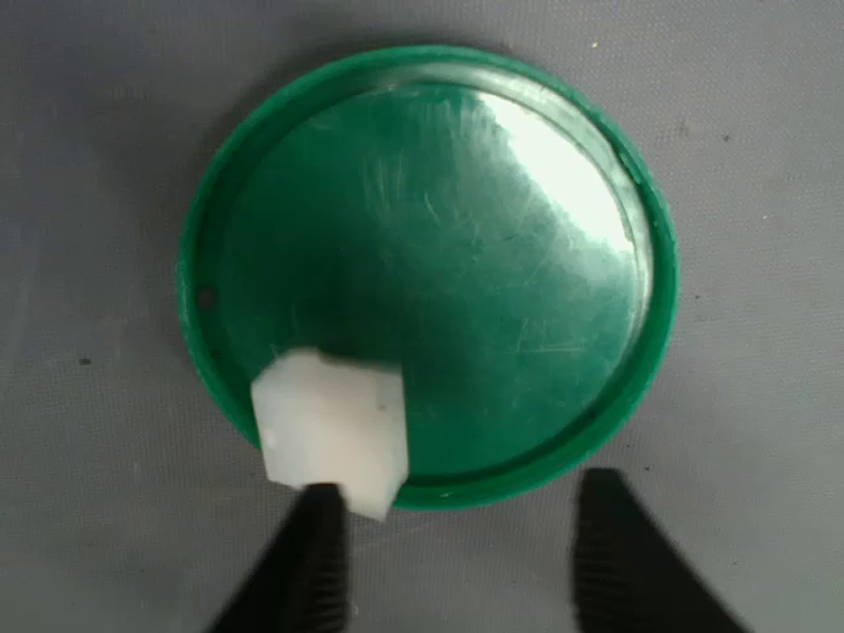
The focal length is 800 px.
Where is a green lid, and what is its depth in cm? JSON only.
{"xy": [434, 264], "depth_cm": 14.3}
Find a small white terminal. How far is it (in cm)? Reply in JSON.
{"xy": [330, 429], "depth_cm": 13.6}
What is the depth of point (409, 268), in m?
0.14
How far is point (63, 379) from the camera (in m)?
0.15
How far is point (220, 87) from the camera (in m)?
0.13
